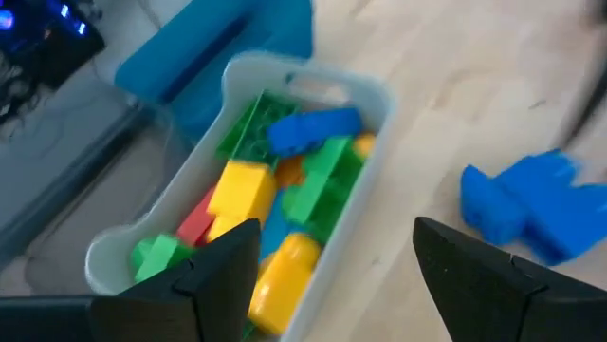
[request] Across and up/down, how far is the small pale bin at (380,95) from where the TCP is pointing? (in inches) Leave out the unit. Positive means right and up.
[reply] 1.5, 1.4
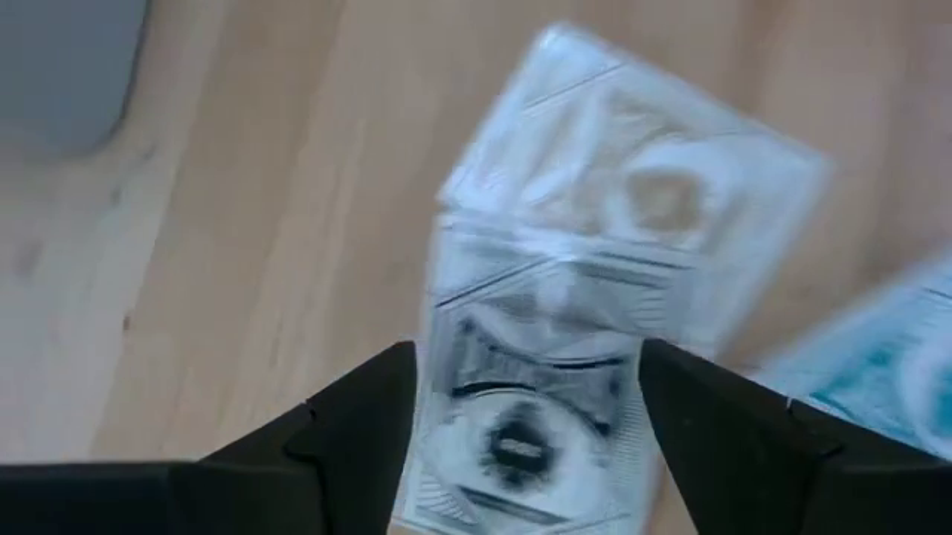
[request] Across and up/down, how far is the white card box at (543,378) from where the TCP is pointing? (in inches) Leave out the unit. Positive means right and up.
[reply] 0.2, -0.5
